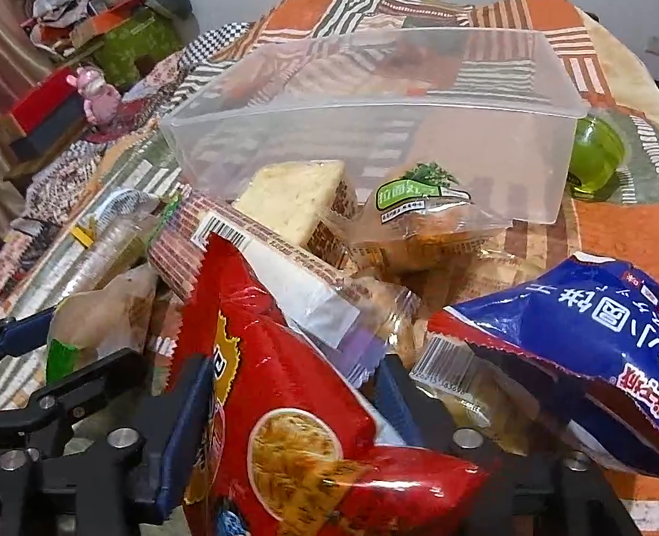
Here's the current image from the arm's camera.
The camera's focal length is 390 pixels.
Operator: What distance is there between pixel x=136, y=286 and the red snack packet at x=303, y=470 (millimeters)?
Robot: Approx. 157 millimetres.
Operator: Pixel x=293, y=388 and pixel x=131, y=314: which is further from the camera?
Robot: Pixel x=131, y=314.
Operator: Which one's nearer, pixel x=193, y=75 or the red snack packet at x=303, y=470?
Robot: The red snack packet at x=303, y=470.
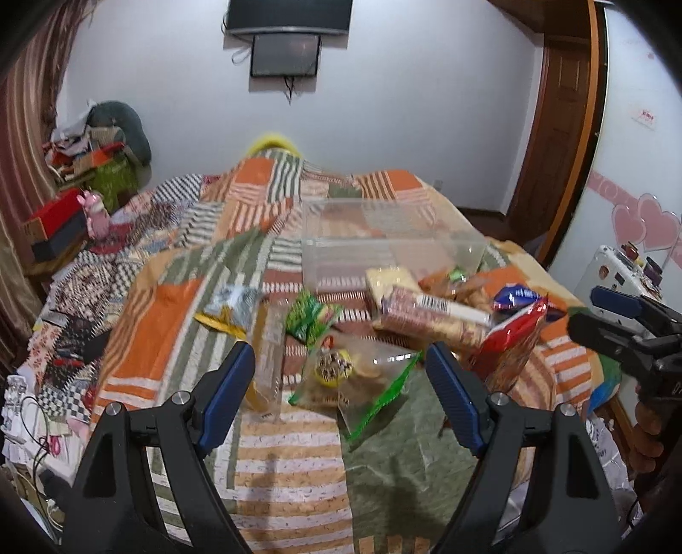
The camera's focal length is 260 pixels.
Operator: What distance is there between the red snack bag at x=511, y=341 and the long biscuit pack at x=430, y=315 (millimeters)?
Robot: Approx. 85 millimetres.
Operator: The red snack bag at x=511, y=341 and pixel x=186, y=139: which is further from the camera?
Robot: Pixel x=186, y=139.
Operator: Which one's nearer, pixel x=508, y=263 or the long biscuit pack at x=430, y=315?
Robot: The long biscuit pack at x=430, y=315.
